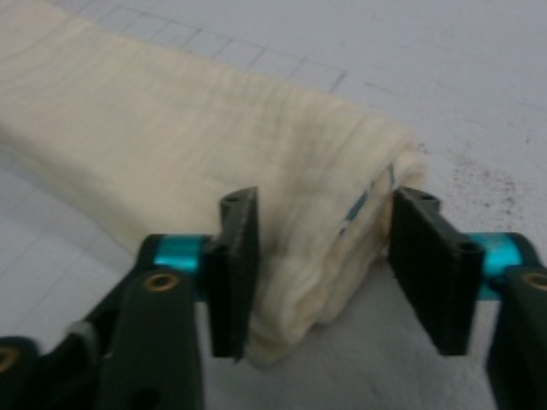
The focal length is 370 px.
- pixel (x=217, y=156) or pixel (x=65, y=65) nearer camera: pixel (x=217, y=156)
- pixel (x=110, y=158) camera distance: 0.118 metres
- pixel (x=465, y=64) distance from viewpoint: 0.142 metres
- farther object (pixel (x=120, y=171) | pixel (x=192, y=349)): pixel (x=120, y=171)
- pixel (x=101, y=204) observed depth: 0.114 metres
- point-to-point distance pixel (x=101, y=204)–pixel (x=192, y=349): 0.080 metres
